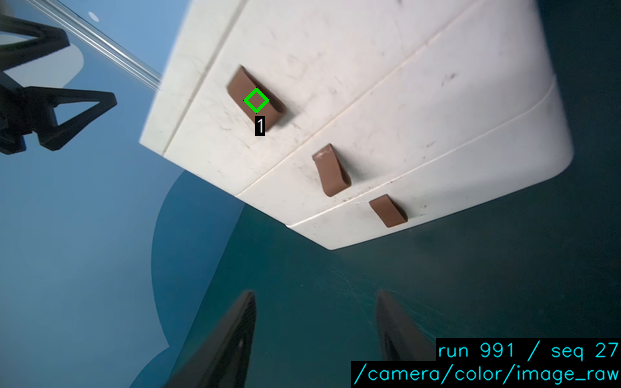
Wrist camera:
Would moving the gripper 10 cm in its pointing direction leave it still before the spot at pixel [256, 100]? Nope
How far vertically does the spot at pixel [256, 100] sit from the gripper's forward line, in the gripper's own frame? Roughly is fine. Offset is 7 cm up.
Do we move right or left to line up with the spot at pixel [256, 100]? Left, as far as I can tell.
